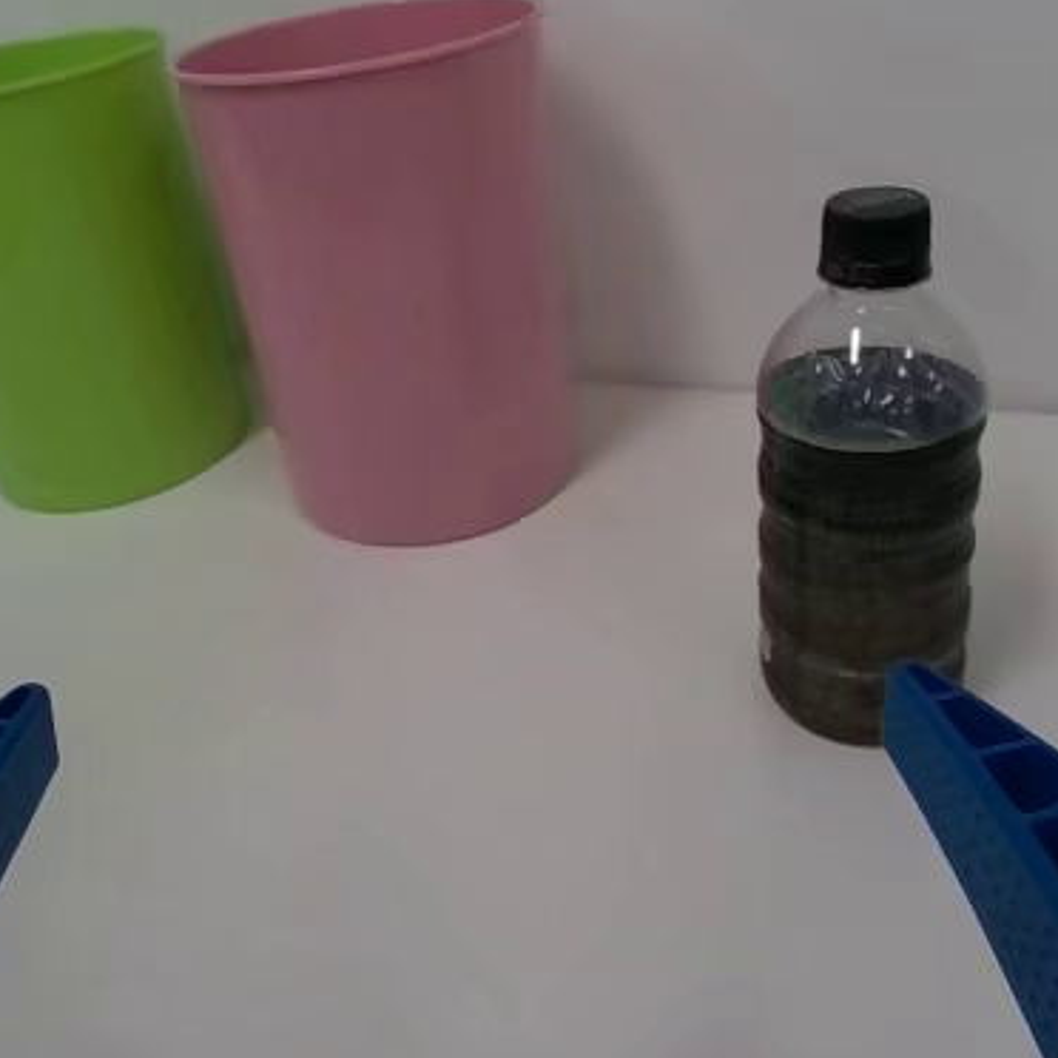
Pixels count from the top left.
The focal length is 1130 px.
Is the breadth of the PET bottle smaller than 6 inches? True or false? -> true
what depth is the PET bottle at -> About 13.1 inches from the camera.
